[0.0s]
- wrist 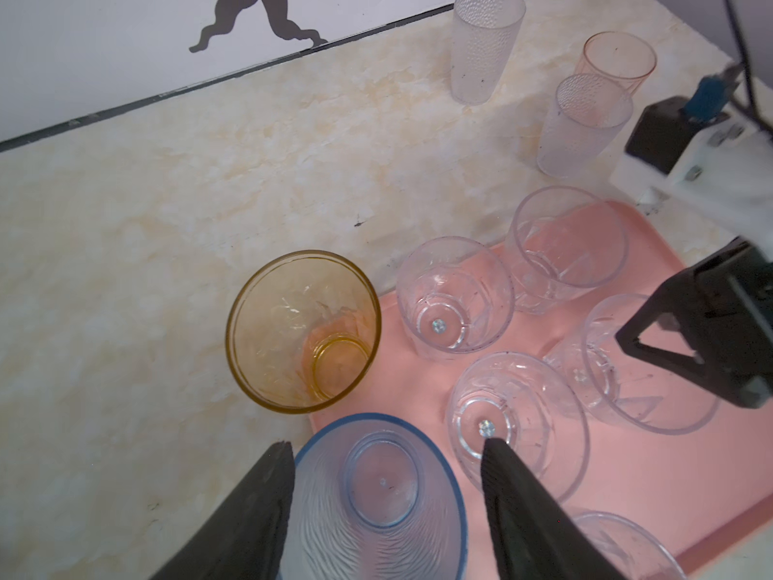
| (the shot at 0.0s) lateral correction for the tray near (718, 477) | right by 26.6 centimeters |
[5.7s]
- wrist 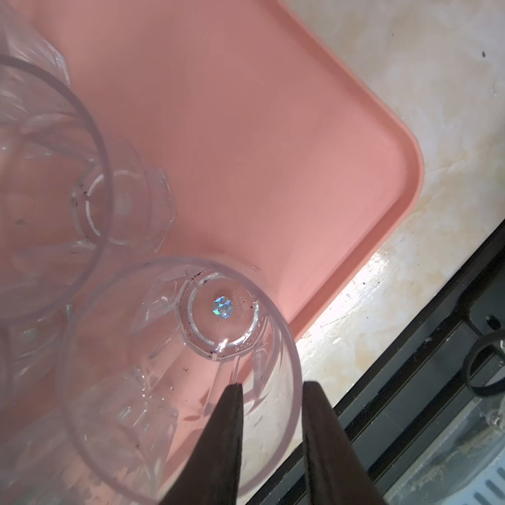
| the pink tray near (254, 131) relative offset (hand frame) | left by 0.7 centimeters, up by 6.5 centimeters, forward by 12.8 centimeters |
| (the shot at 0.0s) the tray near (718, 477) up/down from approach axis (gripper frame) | down by 16.1 centimeters |
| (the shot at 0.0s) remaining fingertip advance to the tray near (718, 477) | 9.8 centimeters |
